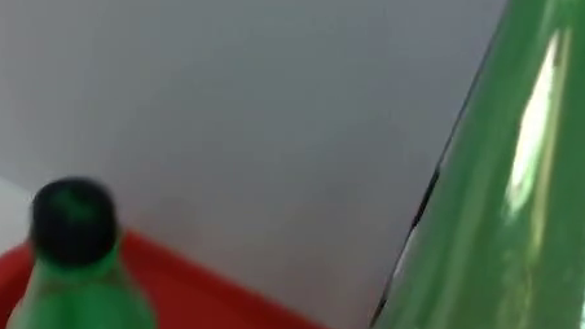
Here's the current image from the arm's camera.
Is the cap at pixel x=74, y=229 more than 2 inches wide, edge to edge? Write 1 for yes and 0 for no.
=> 0
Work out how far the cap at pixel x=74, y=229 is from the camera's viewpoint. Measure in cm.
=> 26.3 centimeters
